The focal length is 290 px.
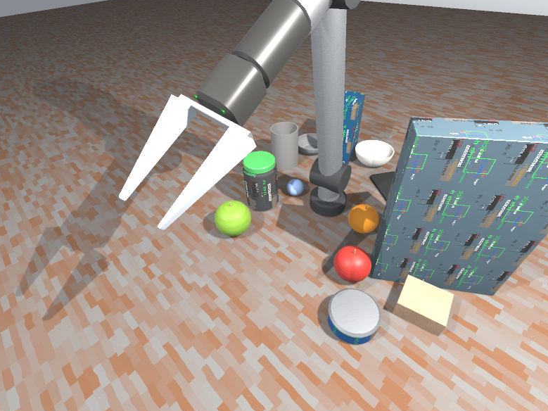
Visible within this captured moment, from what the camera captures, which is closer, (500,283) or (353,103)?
(500,283)

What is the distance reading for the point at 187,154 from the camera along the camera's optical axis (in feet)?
3.013

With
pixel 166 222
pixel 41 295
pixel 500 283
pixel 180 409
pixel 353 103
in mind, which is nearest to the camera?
pixel 166 222

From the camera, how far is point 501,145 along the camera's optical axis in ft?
1.104

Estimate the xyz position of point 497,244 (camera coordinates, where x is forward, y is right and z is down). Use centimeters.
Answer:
(43.7, 33.8, 5.9)

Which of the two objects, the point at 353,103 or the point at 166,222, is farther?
the point at 353,103

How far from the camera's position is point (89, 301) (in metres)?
0.553

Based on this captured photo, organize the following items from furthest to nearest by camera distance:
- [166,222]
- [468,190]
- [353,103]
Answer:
[353,103] → [468,190] → [166,222]

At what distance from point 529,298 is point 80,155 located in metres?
1.210

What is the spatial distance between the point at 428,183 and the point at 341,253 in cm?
20.5

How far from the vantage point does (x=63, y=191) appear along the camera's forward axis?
811mm

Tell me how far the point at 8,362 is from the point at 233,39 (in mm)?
2012

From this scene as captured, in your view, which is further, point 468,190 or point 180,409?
point 180,409

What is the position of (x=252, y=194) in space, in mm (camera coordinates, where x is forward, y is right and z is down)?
(676, -51, -25)

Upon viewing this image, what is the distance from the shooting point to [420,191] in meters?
0.402

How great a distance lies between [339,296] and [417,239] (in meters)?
0.159

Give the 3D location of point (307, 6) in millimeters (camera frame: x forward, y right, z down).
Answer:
(283, 33, -195)

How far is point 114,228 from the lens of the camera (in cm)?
69.3

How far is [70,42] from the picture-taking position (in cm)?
211.7

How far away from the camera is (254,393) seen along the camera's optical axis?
1.406 feet

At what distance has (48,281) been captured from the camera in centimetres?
59.2

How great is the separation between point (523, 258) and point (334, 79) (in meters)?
0.400

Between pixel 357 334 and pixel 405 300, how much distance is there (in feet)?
0.347
